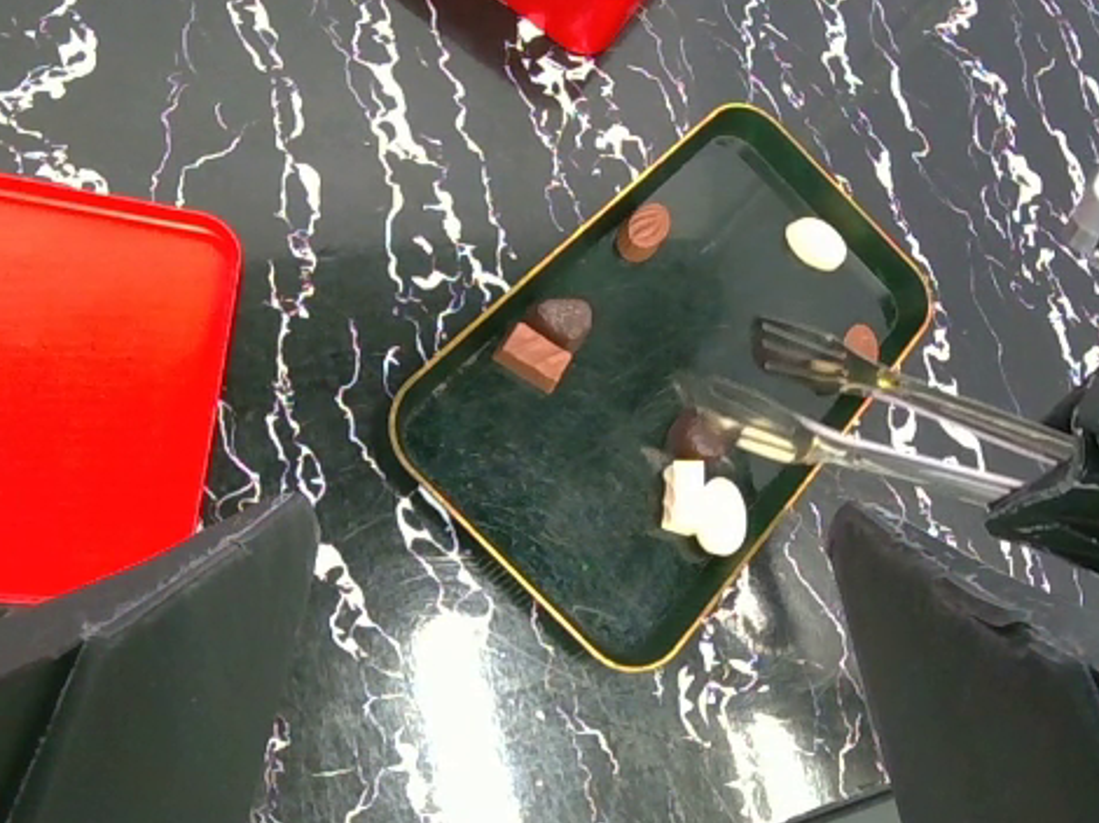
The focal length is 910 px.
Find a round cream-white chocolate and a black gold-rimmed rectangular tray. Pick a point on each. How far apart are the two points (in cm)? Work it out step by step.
Round cream-white chocolate: pixel (812, 239), depth ≈ 55.2 cm
Black gold-rimmed rectangular tray: pixel (543, 478), depth ≈ 45.9 cm
Offset across the image ≈ 20.9 cm
Depth offset = 55.2 - 45.9 = 9.3 cm
Total distance = √(offset across the image² + depth offset²) = √(20.9² + 9.3²) = 22.9 cm
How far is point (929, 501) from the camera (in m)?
0.541
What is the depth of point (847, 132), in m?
0.604
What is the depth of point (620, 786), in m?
0.432
